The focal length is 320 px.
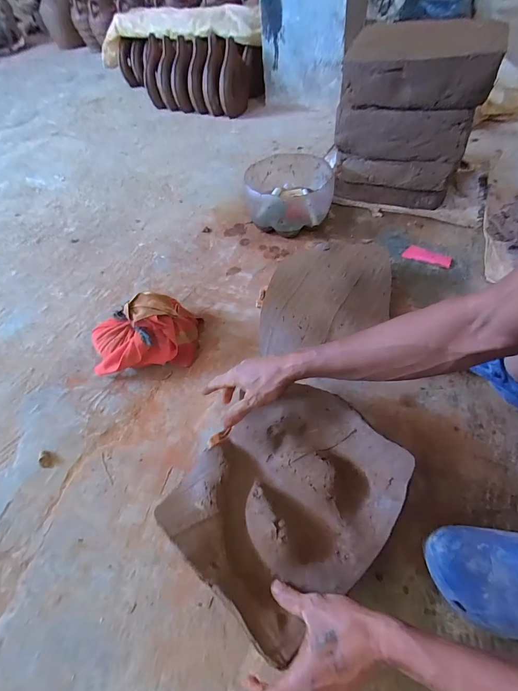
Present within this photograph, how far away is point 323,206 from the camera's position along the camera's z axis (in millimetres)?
814

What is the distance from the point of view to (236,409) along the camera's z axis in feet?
1.538

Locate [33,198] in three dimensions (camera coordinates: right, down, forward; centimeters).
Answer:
(-77.4, -50.0, 111.1)

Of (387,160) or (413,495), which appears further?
(387,160)

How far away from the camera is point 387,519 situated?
41.2cm

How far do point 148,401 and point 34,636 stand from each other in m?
0.354

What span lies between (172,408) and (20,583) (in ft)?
1.064

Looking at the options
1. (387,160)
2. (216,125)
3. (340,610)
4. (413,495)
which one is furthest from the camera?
(216,125)

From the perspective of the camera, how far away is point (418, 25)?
2.496ft

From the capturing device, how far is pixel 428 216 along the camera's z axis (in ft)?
2.867

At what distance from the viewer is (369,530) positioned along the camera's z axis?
41.6 cm

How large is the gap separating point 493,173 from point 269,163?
0.663 m

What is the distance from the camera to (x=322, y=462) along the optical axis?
0.452 metres

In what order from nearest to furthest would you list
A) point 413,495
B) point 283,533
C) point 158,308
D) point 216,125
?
point 283,533
point 413,495
point 158,308
point 216,125

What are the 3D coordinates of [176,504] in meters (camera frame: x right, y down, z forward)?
(-0.115, 0.223, 0.443)

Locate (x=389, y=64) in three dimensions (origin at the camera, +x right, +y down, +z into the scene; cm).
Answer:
(26.0, -56.1, 65.1)

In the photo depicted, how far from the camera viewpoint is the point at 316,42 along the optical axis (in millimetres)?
1218

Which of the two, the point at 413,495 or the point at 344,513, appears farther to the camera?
the point at 413,495

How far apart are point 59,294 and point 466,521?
96.0cm

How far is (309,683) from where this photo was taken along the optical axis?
0.973ft

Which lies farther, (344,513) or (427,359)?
(344,513)

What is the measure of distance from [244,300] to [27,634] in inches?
25.73

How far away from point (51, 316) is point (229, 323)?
426mm
